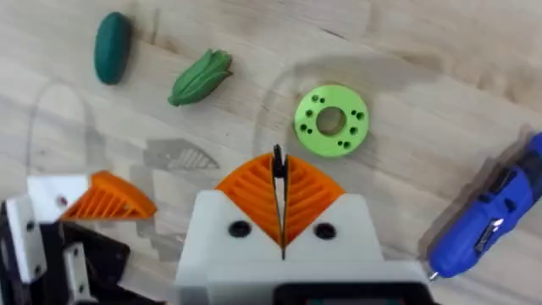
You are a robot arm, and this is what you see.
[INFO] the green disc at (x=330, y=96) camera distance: 37.0 centimetres
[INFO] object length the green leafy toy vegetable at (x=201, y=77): 9.1 centimetres
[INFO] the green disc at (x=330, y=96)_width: 8.7 centimetres
